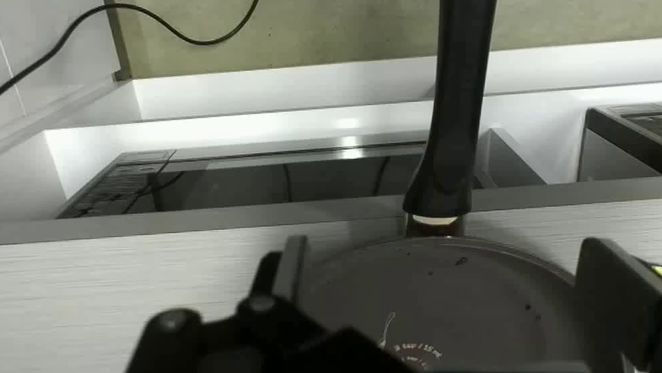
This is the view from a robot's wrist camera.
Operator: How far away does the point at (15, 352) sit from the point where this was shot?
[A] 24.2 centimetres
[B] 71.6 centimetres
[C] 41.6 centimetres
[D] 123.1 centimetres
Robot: [C]
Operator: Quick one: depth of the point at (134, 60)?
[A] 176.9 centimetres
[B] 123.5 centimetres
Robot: [B]
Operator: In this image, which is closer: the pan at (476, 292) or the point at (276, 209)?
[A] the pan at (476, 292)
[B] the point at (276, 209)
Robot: [A]
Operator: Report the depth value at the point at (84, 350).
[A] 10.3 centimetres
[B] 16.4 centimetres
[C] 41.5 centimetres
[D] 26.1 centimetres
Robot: [C]
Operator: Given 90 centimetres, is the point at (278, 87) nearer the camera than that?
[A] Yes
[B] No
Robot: [B]
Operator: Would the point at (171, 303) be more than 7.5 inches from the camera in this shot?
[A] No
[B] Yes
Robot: [B]
